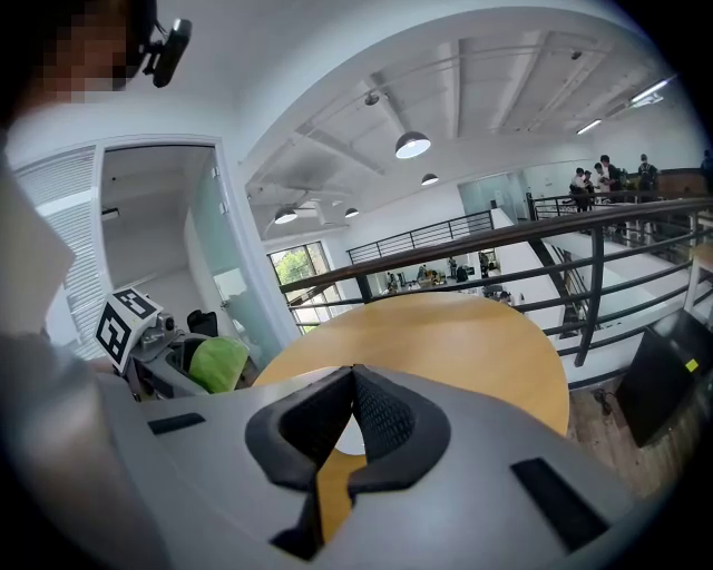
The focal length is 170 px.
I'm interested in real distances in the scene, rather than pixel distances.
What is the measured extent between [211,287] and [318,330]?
1.896m

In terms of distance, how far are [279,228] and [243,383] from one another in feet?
13.209

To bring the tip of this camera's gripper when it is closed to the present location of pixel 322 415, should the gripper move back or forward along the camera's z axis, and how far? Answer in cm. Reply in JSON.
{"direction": "back", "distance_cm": 3.6}

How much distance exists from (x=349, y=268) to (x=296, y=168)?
4.009 metres

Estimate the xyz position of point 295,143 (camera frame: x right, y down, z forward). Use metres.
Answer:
(-1.206, -2.736, 2.686)

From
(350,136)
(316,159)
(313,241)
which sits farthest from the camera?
(313,241)

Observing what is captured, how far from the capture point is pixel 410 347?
51.4cm

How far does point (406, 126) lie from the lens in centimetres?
325.0

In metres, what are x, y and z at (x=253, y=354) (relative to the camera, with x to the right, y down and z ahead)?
(-1.259, 0.899, 1.778)

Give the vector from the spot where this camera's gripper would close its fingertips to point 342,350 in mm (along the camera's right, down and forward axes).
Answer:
(-49, 219, 529)

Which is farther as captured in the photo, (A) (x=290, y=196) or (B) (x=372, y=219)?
(B) (x=372, y=219)

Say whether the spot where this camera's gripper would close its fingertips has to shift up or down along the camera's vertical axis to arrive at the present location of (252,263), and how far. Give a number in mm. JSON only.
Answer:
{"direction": "up", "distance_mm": 192}

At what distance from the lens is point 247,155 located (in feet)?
3.636

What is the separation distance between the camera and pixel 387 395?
0.069 metres

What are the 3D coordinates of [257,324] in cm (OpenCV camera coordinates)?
(-91.5, 40.3, 140.9)

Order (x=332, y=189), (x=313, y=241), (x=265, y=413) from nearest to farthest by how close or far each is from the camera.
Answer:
(x=265, y=413) < (x=332, y=189) < (x=313, y=241)

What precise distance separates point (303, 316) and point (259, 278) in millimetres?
3994

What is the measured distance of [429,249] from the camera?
0.821 m

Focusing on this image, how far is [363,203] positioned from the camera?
6363 millimetres

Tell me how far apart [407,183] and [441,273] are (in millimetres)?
3629

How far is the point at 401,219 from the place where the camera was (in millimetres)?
6179

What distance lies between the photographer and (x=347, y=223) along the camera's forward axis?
6916 mm

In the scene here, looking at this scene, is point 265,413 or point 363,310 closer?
point 265,413

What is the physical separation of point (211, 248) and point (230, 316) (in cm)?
82.8

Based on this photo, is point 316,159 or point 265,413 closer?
point 265,413

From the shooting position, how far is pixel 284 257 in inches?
215.42

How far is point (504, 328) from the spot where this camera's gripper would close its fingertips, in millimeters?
552
